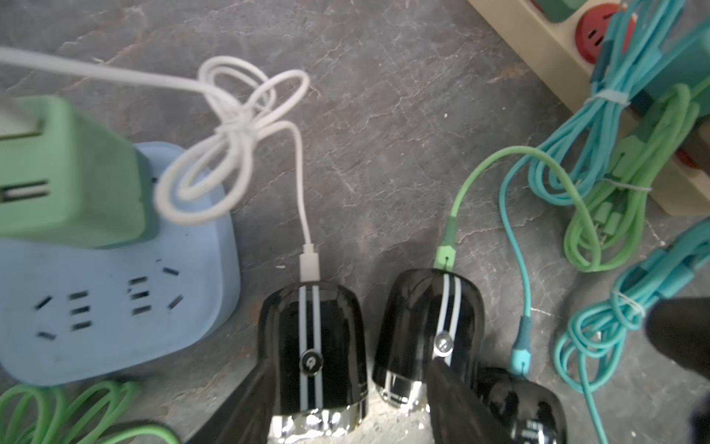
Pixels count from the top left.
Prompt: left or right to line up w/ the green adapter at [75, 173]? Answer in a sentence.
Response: The green adapter at [75, 173] is positioned to the gripper's left.

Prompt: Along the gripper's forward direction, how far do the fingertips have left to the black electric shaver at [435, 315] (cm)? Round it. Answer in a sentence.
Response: Projected onto the approach axis, the distance from the fingertips to the black electric shaver at [435, 315] comes to 3 cm.

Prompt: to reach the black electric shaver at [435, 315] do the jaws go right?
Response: yes

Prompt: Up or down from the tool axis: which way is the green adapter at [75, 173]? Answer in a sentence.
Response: To aim directly at the green adapter at [75, 173], the end effector must shift, in its own frame, up.

